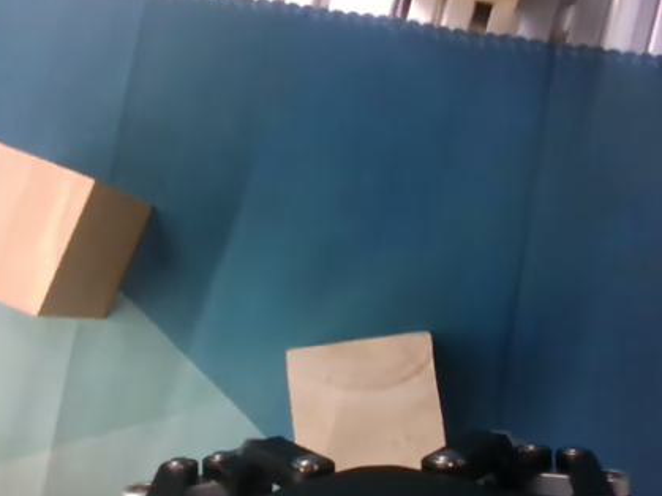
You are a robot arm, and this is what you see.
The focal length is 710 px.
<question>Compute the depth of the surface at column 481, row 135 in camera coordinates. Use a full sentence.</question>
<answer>As far as I can tell, the surface at column 481, row 135 is 13.6in from the camera.</answer>
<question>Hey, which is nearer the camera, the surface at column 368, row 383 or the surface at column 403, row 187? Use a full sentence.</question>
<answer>Of the surface at column 368, row 383 and the surface at column 403, row 187, the shallower in depth is the surface at column 368, row 383.</answer>
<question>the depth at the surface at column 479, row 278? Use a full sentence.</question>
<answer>The estimated depth of the surface at column 479, row 278 from the camera is 13.3in.</answer>
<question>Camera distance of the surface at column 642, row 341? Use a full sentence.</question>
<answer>In camera coordinates, the surface at column 642, row 341 has a depth of 12.8in.</answer>
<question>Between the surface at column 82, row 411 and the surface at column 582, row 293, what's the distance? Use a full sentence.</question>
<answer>In the real scene, the surface at column 82, row 411 and the surface at column 582, row 293 are separated by 9.6in, point to point.</answer>
